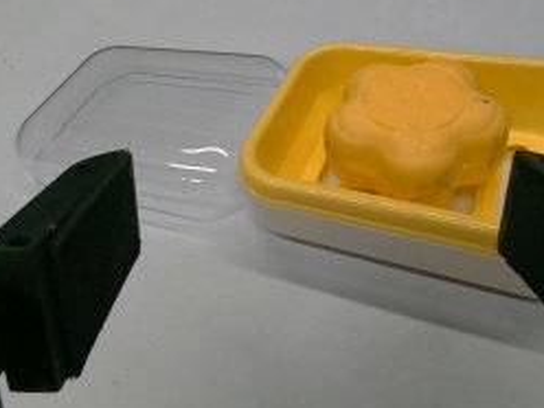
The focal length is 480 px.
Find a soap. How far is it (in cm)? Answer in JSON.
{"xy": [415, 128], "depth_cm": 16.1}
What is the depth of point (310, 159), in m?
0.210
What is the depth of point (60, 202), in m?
0.075
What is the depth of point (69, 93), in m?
0.295
